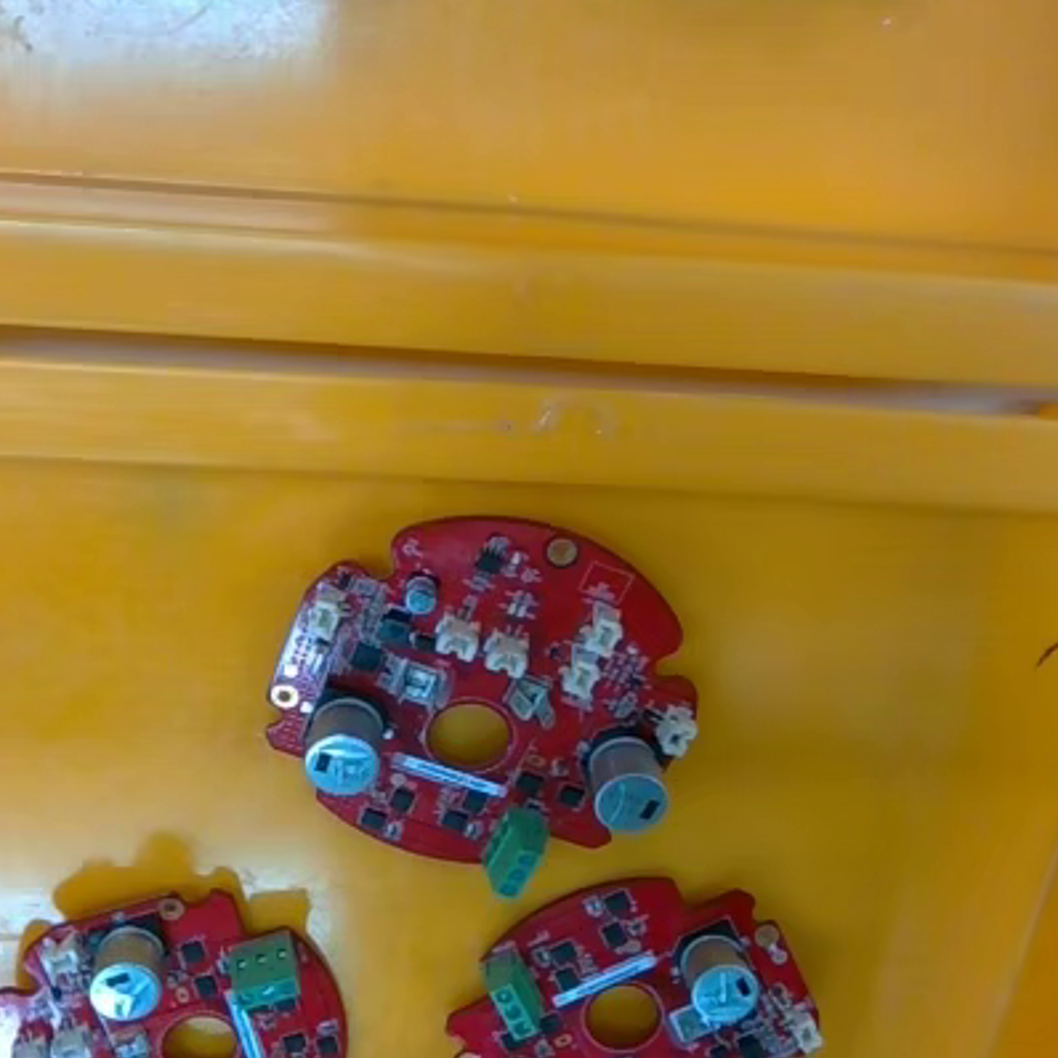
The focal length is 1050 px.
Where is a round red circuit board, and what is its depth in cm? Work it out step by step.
Position in the image: (578, 644)
Edge pixels: (272, 689), (692, 689)
Size in pixels = 692 − 272 = 420 px
True size ≈ 9.3 cm
Depth = focal length × true size / size in pixels = 1050 × 9.3 / 420 = 23.2 cm
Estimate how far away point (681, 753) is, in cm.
23.0
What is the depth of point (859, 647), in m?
0.241
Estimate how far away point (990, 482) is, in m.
0.161
